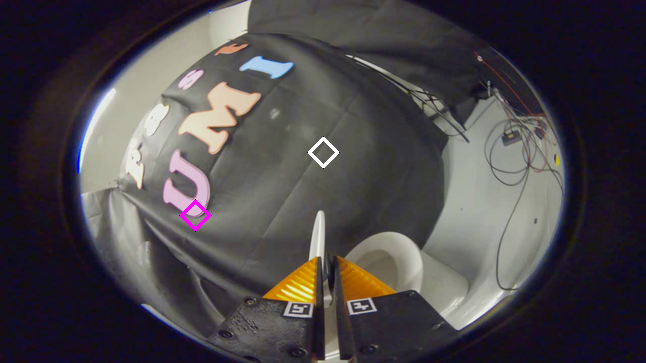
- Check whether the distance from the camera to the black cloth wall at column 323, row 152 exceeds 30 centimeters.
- yep
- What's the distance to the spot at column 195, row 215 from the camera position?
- 57.1 centimeters
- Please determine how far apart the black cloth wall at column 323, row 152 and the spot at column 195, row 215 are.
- 69.4 centimeters
